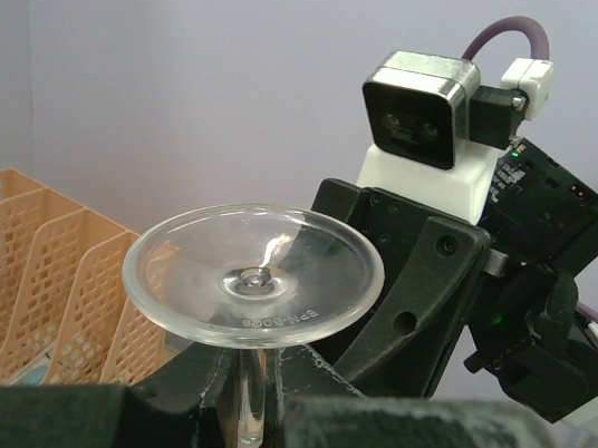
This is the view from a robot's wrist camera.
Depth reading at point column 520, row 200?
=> 22.8cm
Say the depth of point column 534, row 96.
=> 16.8cm
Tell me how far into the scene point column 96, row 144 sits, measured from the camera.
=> 71.8cm
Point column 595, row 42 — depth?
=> 50.5cm
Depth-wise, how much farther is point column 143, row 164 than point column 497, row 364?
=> 44.9cm
